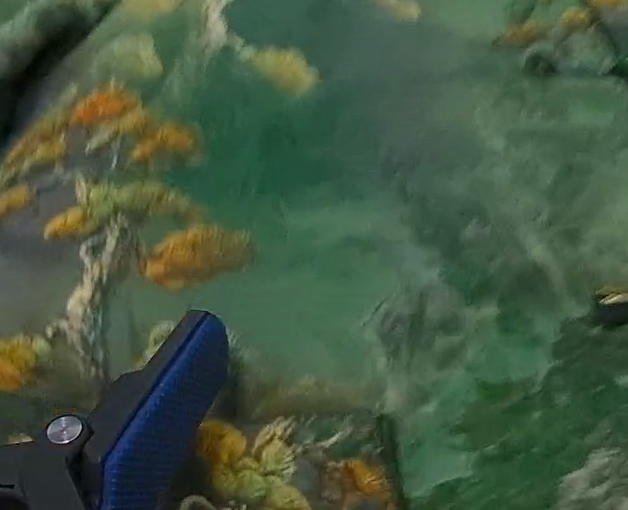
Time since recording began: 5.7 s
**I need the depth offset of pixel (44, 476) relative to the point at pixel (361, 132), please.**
-7.9cm

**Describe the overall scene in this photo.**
The view shows a mostly green, painted-looking surface with pictures of trees that have orange, yellow and green foliage and pale trunks. Darker green and grey patches spread over the right side. A gripper finger reaches in from the lower left, and a small dark object is cut off at the right edge.

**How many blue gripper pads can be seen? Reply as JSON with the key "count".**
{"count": 1}

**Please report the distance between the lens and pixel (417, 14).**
17.1cm

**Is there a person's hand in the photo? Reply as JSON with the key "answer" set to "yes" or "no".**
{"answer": "no"}

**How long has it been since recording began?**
5.7 seconds

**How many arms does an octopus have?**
Eight arms

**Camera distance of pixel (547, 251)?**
12.0cm

